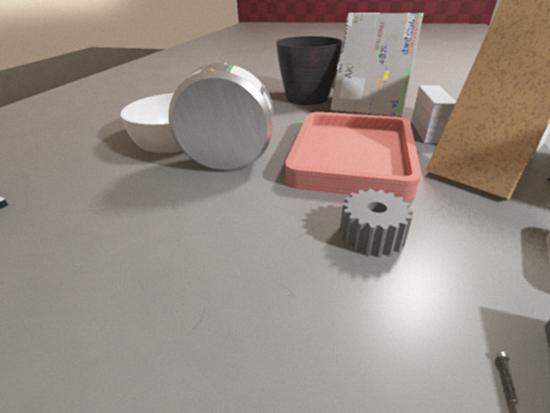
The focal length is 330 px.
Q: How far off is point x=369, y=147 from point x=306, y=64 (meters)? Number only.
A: 0.15
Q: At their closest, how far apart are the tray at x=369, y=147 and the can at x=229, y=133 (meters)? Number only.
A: 0.02
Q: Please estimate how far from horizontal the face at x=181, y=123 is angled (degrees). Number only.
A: 90
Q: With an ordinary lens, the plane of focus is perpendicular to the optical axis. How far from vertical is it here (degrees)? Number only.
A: 35
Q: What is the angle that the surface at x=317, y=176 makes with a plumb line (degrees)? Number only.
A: 1
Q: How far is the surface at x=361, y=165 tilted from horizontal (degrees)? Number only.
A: 0
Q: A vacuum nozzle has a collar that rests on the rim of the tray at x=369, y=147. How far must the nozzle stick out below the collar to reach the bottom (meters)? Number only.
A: 0.01
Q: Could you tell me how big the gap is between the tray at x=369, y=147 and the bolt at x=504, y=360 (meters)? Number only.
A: 0.12
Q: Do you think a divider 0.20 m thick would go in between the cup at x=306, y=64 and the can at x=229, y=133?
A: No
